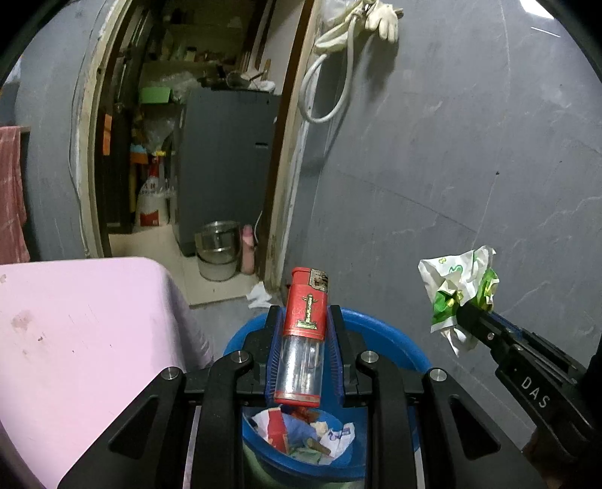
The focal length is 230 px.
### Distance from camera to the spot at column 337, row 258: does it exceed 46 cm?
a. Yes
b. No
a

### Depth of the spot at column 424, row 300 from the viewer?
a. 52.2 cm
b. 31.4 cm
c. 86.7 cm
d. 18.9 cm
a

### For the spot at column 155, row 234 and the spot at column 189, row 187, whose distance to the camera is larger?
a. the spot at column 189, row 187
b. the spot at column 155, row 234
b

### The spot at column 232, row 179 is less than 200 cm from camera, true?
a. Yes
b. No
a

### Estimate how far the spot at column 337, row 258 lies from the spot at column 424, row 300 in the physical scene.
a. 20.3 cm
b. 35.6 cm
b

